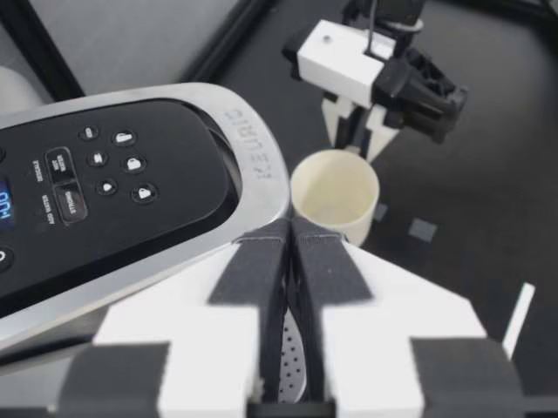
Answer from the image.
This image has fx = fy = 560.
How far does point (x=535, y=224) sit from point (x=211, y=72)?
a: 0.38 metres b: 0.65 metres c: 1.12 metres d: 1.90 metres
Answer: a
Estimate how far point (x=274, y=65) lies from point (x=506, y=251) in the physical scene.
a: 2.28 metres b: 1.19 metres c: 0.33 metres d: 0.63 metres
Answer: c
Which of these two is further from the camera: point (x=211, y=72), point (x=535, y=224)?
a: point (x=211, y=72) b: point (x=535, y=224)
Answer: a
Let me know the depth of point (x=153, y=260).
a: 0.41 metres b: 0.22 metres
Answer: b
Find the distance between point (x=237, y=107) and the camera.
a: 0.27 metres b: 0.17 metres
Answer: a
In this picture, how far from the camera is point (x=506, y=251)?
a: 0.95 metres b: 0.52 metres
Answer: b
